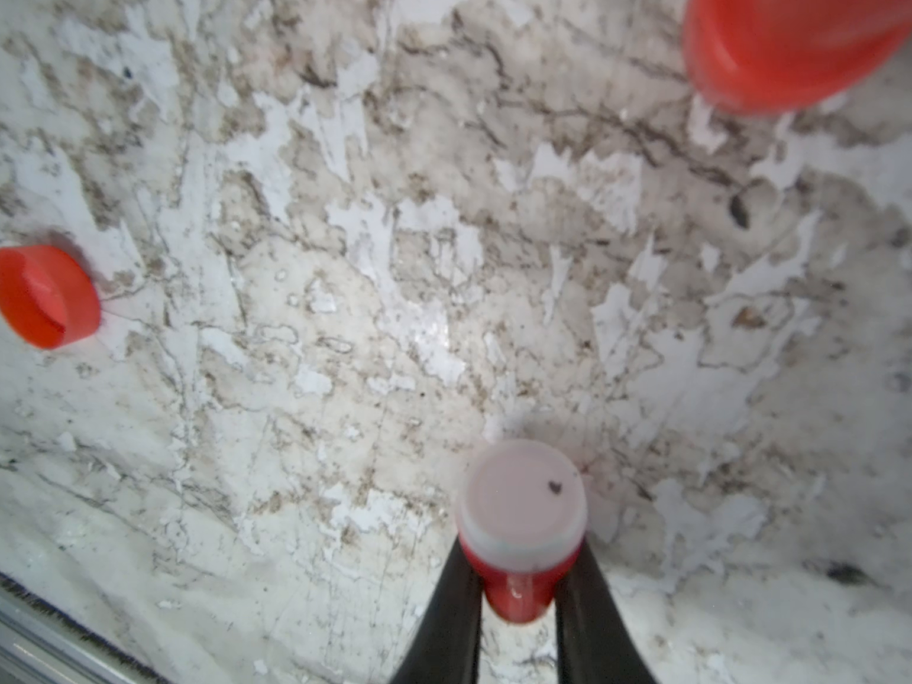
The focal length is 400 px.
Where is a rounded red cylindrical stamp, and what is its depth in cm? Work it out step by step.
Position in the image: (532, 545)
Endpoints: (456, 505), (577, 552)
Size in pixels = sqrt((577 - 456)**2 + (552 - 505)**2) = 130 px
True size ~ 2.4 cm
Depth = focal length * true size / size in pixels = 400 * 2.4 / 130 = 7.4 cm
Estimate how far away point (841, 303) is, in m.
0.071
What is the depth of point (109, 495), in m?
0.139
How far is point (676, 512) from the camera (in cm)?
9.1
